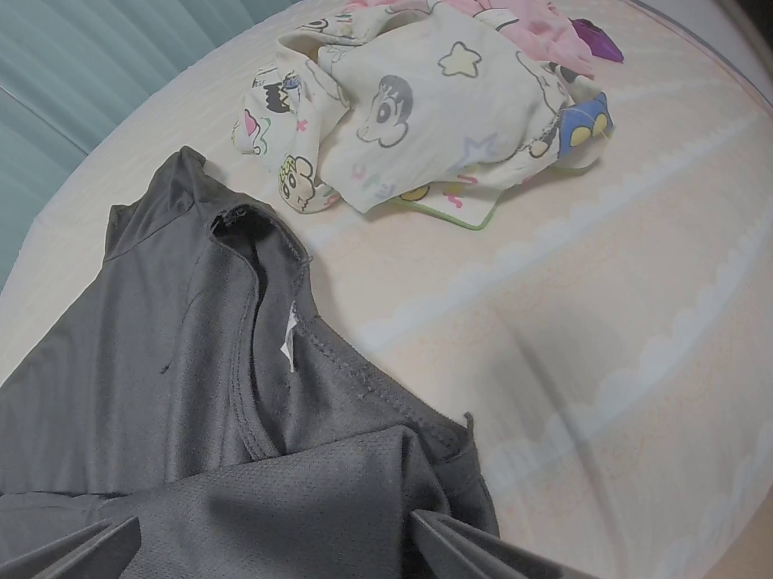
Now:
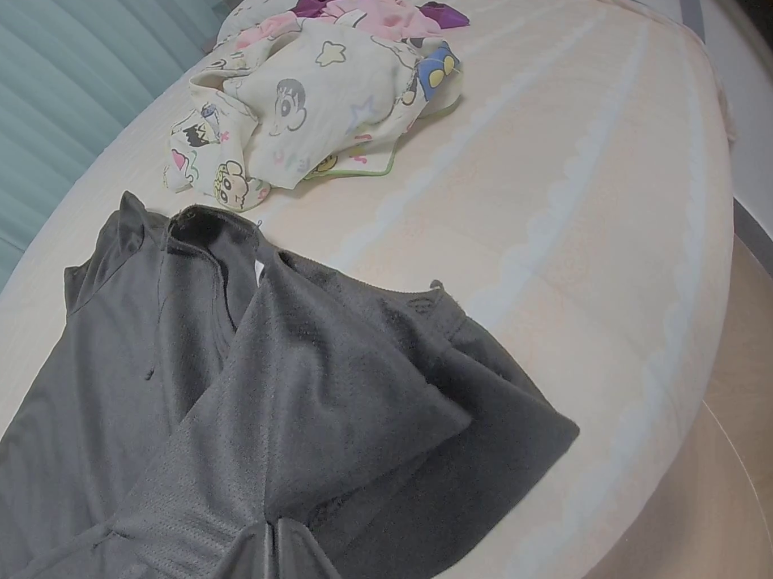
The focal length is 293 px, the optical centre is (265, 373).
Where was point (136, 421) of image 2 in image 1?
[141, 412]
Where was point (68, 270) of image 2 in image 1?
[115, 208]
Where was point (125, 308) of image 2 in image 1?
[158, 279]
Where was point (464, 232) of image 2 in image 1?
[533, 358]
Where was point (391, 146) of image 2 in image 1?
[496, 195]
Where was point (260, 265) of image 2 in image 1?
[293, 317]
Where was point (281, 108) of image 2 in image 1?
[379, 111]
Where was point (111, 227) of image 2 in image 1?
[167, 171]
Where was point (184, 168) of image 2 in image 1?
[253, 136]
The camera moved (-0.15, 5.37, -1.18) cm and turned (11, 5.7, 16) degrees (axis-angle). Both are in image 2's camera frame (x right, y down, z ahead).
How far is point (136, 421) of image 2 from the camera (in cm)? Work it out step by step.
Same point in image 1: (141, 412)
Lens distortion: small
With the camera's turn undone = (141, 412) rotated by (-11, -5.7, -16) degrees = (123, 516)
Parallax in y = 516 - 421 = 95 px
Pixels from centre = 516 - 373 = 143 px
Depth = (focal length * move down - pixels from centre * move ahead) / parallax = (293 * 5.37 - 143 * (-1.18)) / 95 = (1573.41 - (-168.74)) / 95 = 1742.15 / 95 = 18.3 cm
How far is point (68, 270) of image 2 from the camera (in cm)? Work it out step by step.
Same point in image 1: (115, 208)
Lens distortion: too large to triangulate
Depth: about 32.5 cm
